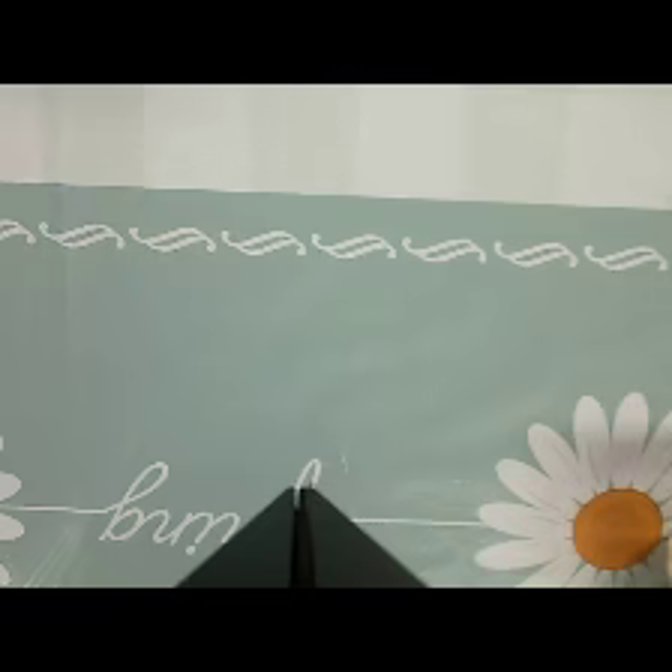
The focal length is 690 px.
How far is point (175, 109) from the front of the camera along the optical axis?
0.266 m

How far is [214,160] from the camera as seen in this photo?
0.889ft

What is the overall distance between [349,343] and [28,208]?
14.1 centimetres

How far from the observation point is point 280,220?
0.907 feet

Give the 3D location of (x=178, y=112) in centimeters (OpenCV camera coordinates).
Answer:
(-4.4, -10.1, 26.7)

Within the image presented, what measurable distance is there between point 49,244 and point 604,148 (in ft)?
0.733

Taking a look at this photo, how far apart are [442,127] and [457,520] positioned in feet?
0.551

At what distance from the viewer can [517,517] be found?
30.7cm

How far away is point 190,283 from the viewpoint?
0.284m

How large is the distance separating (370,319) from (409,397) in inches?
1.50

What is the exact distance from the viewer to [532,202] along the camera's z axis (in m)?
0.274

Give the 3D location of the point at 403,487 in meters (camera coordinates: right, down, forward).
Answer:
(0.050, 0.051, 0.305)

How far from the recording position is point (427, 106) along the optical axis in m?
0.265

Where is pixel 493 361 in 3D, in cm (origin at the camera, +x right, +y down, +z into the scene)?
(8.5, -0.5, 29.0)

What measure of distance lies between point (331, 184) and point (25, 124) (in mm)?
122

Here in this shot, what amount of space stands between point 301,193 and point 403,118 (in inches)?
1.90

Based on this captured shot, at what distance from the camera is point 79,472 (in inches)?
12.03

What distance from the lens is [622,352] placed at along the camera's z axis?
0.289 metres
